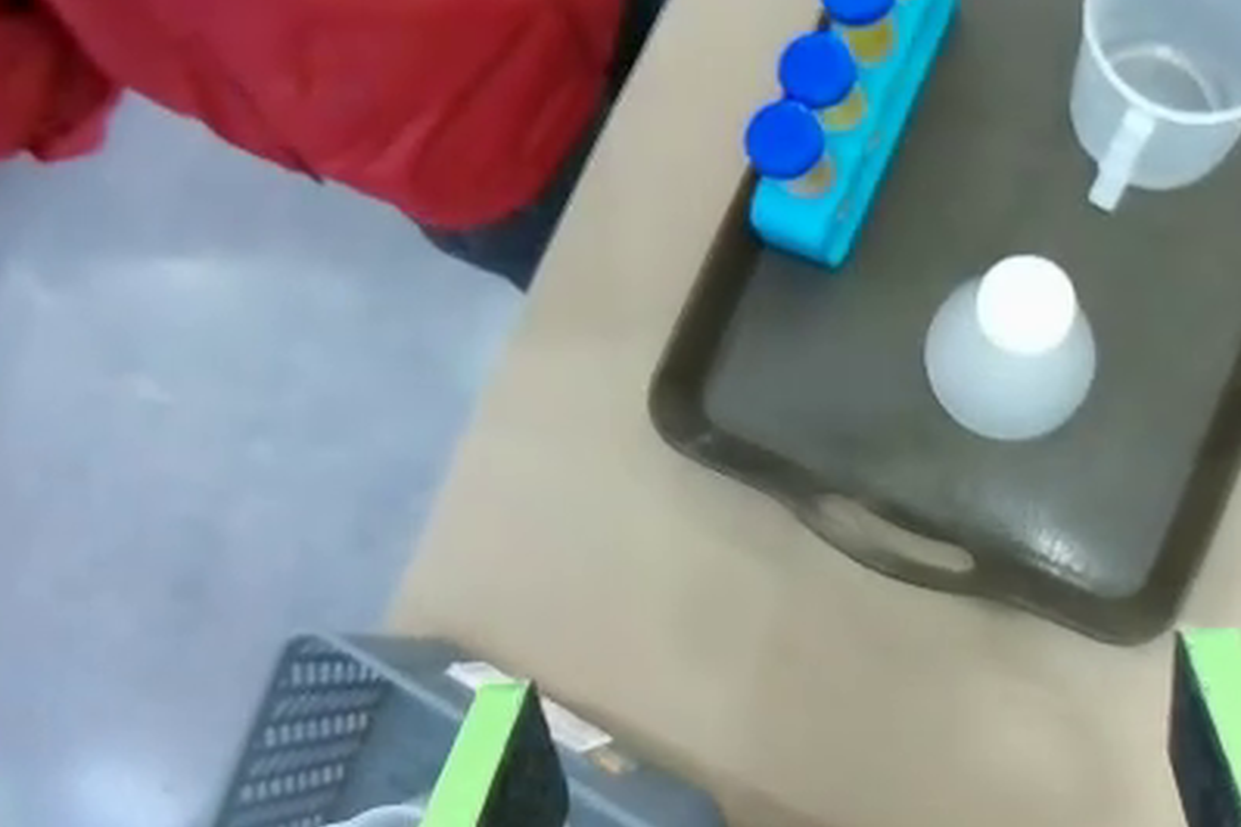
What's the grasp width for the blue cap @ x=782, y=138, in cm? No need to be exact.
~3 cm
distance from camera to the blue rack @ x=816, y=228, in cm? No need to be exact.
~54 cm
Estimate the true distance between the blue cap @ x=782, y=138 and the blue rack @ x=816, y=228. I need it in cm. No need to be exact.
~7 cm
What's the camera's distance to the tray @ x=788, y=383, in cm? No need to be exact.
~59 cm
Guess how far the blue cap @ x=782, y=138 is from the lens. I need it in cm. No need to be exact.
~49 cm
